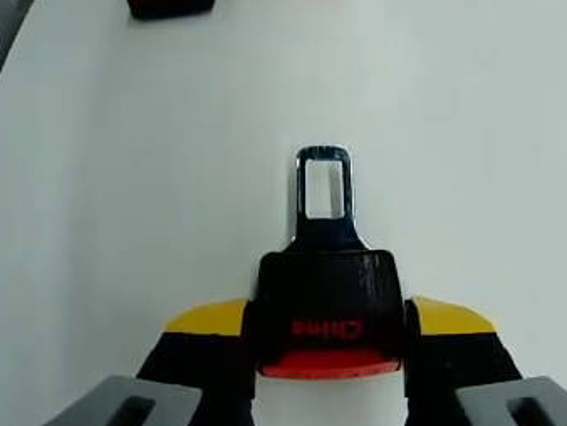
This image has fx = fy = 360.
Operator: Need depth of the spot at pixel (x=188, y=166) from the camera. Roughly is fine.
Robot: 16cm
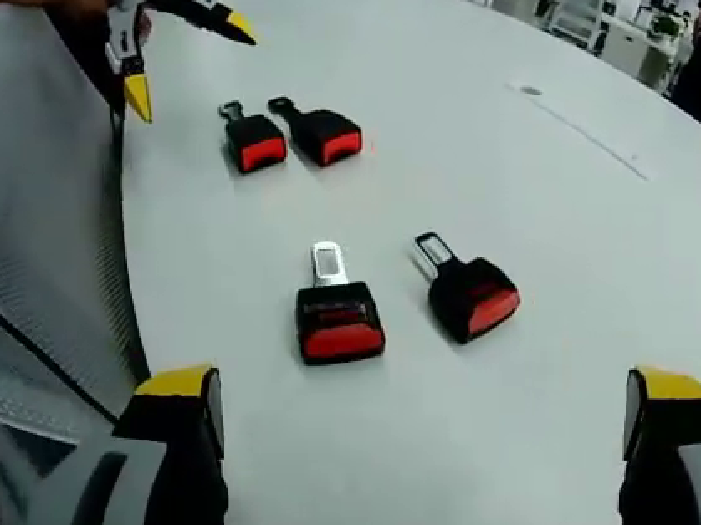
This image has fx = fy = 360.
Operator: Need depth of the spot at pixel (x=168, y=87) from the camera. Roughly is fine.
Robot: 49cm
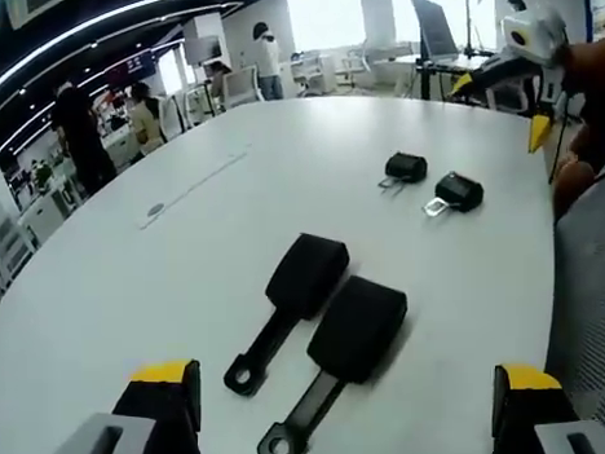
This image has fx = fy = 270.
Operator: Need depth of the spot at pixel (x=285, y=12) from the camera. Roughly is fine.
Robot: 356cm
